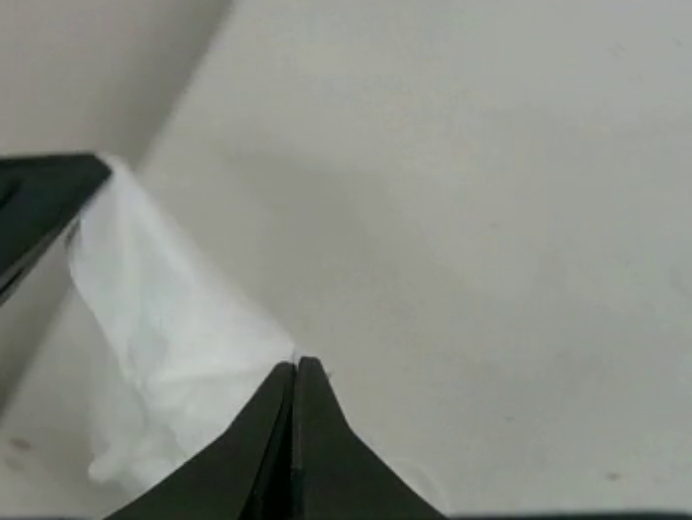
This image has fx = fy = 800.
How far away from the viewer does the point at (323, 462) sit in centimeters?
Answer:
Roughly 10cm.
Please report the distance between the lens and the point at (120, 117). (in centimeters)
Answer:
Roughly 84cm.
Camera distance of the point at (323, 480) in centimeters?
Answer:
Roughly 9cm.
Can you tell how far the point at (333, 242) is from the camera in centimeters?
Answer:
Roughly 63cm.
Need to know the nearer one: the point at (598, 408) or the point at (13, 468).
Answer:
The point at (598, 408).
